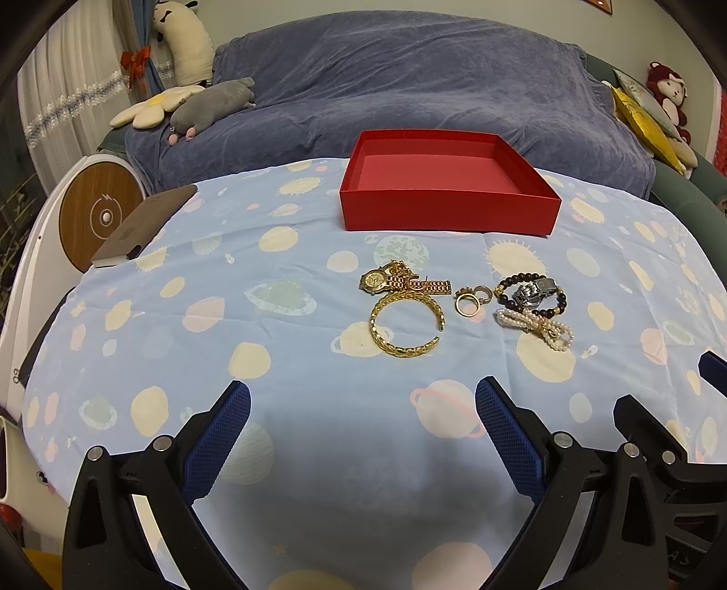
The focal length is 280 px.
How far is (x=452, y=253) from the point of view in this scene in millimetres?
264

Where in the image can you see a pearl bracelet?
(536, 324)

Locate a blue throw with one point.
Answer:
(409,82)

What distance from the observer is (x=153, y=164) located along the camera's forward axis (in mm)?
824

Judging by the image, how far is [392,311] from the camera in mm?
223

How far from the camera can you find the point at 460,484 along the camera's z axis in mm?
135

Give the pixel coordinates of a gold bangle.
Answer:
(402,324)

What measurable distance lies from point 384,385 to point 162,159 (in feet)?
4.111

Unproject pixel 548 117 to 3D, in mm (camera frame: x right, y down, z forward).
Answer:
(689, -708, 712)

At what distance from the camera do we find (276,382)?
0.189 metres

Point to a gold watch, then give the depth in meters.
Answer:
[400,282], 0.237 meters

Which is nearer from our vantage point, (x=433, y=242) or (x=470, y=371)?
(x=470, y=371)

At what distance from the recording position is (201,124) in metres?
0.821

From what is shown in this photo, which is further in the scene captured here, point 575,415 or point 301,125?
point 301,125

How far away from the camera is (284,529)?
0.400ft

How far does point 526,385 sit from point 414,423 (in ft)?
0.278

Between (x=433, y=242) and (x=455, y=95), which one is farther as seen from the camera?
(x=455, y=95)

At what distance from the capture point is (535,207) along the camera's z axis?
0.246m

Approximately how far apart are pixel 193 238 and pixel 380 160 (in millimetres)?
317

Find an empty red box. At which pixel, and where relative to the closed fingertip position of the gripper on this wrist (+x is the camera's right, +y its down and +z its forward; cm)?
(447,206), offset (8.3, -13.4, 13.2)

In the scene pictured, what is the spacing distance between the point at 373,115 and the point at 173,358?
0.853 meters

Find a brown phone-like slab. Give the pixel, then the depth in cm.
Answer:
(141, 224), 36.0 cm

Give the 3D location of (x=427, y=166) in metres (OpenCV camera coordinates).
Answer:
(0.099, -0.219, 0.400)
